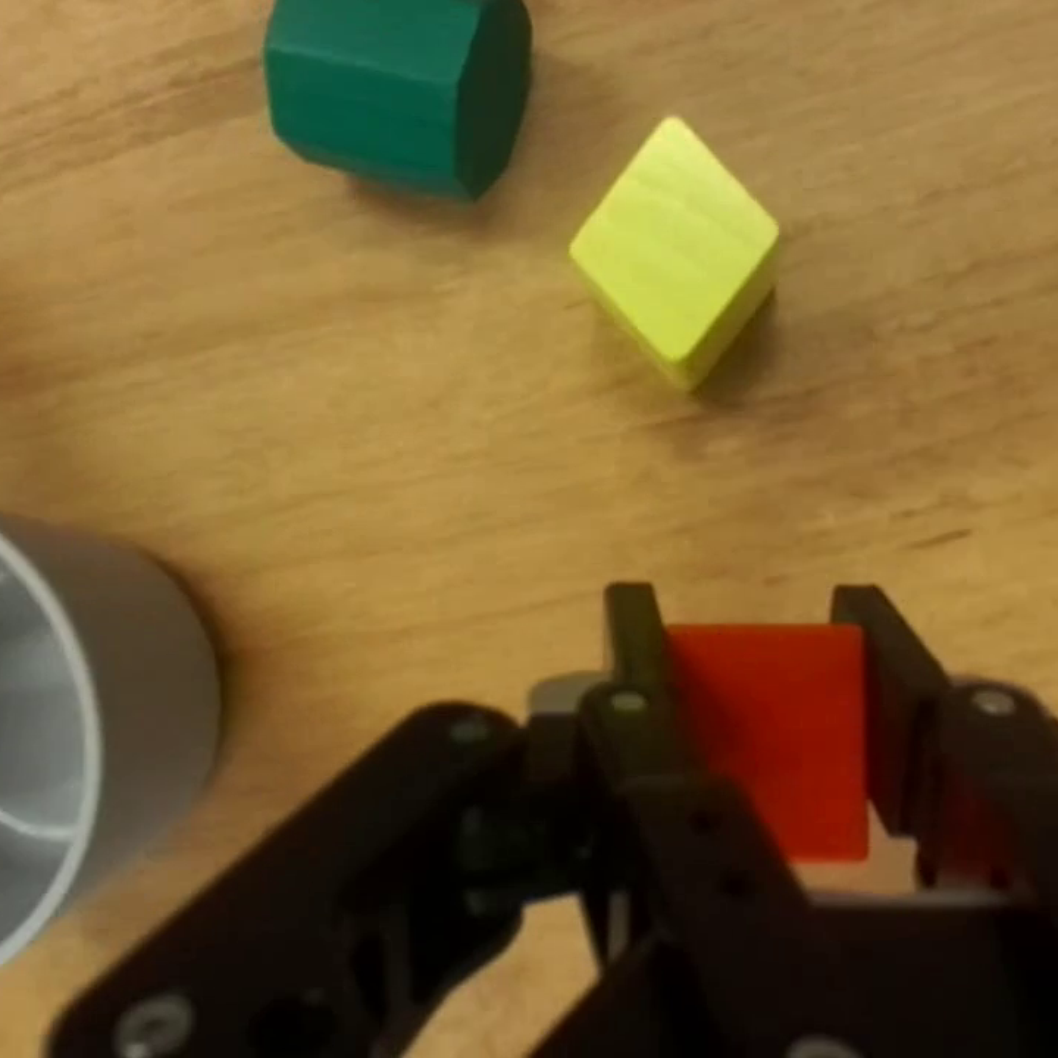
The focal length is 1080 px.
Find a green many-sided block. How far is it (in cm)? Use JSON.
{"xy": [373, 87], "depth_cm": 18.6}
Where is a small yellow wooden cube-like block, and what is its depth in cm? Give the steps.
Location: (672, 244)
Endpoints: (616, 317), (745, 188)
Size in the image = √((745 − 616)² + (317 − 188)²) = 182 px
Actual size ≈ 2.9 cm
Depth = focal length × actual size / size in the image = 1080 × 2.9 / 182 = 17.2 cm
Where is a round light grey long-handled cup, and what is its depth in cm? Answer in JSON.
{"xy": [150, 669], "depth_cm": 19.1}
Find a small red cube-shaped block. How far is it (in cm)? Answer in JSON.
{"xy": [795, 720], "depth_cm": 15.1}
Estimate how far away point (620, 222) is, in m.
0.179
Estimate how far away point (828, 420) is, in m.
0.207
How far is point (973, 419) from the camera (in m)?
0.202
